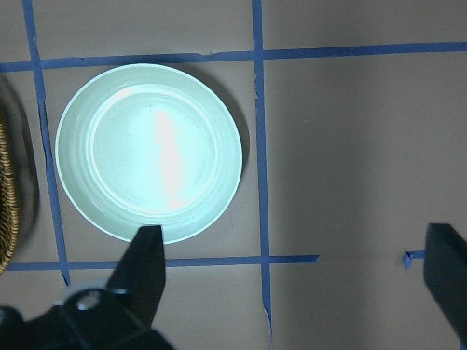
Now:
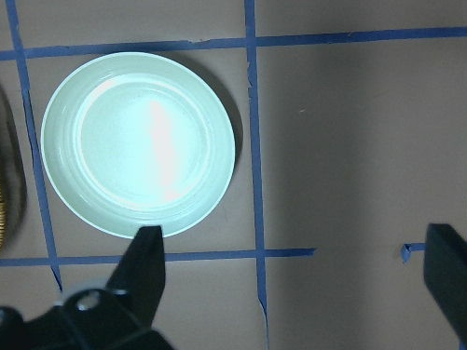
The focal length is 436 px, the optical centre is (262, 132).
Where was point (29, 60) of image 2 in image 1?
[45, 71]
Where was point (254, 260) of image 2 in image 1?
[258, 266]
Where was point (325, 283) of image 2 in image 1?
[329, 289]
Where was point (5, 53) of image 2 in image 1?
[22, 64]
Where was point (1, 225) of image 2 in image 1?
[15, 230]
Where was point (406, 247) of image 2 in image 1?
[408, 254]
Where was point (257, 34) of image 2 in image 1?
[264, 48]
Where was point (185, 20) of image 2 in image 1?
[195, 33]
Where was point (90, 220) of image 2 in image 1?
[101, 225]
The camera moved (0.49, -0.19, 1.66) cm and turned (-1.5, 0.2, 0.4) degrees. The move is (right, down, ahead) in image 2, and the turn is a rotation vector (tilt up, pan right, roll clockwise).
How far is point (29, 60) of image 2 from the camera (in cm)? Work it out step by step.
Same point in image 1: (45, 71)
Lens distortion: small
Corrected for the turn = (45, 71) rotated by (1.5, -0.2, -0.4) degrees = (42, 61)
Shift in x = 42 - 29 = 13 px
Pixels from centre = 42 - 262 = -220 px
Depth = (focal length * move right - pixels from centre * move ahead) / shift = (436 * 0.49 - (-220) * 1.66) / 13 = (213.64 - (-365.2)) / 13 = 578.84 / 13 = 44.5 cm
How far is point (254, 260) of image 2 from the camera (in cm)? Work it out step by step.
Same point in image 1: (258, 266)
Lens distortion: small
Corrected for the turn = (258, 266) rotated by (1.5, -0.2, -0.4) degrees = (257, 254)
Shift in y = 254 - 260 = -6 px, too small to triangulate
Estimated depth ~ 49.8 cm
